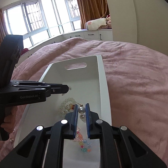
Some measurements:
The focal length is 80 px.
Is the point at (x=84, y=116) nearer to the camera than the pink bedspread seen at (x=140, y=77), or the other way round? point at (x=84, y=116)
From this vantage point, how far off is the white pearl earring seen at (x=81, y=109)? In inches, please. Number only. 4.6
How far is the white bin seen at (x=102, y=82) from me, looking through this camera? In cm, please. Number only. 14.9
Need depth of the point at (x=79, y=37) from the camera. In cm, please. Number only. 162.8
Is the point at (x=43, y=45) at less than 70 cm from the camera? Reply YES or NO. NO.
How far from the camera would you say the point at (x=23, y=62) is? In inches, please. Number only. 31.9
